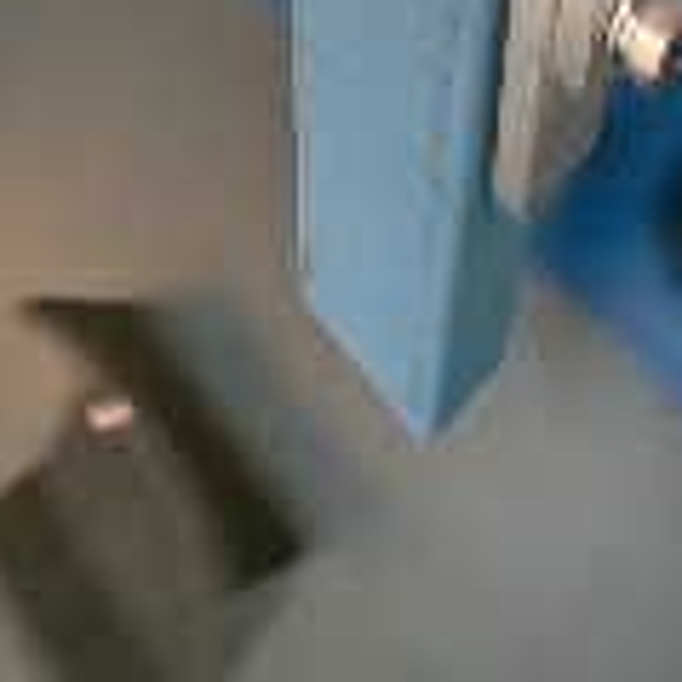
How far does the camera sit from pixel (x=255, y=518)?
A: 10 inches
B: 15 inches
C: 29 inches
D: 21 inches
Answer: B
Which is closer to where the photo was taken from, pixel (x=547, y=673) or pixel (x=650, y=341)?
A: pixel (x=650, y=341)
B: pixel (x=547, y=673)
Answer: A
How far is pixel (x=37, y=20) from where the picture was taken?
A: 5 inches
B: 9 inches
C: 3 inches
D: 18 inches
Answer: D
